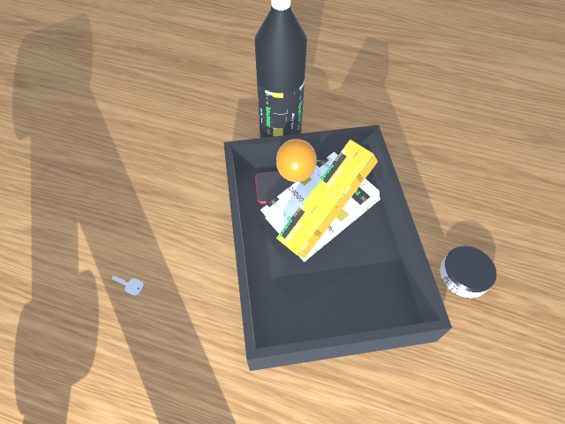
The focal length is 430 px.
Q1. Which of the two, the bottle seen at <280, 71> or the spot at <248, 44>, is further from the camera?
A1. the spot at <248, 44>

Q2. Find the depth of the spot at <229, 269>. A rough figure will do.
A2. around 75 centimetres

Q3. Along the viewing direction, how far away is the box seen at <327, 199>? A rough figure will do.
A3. around 68 centimetres

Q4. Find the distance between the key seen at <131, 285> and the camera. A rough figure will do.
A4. around 73 centimetres

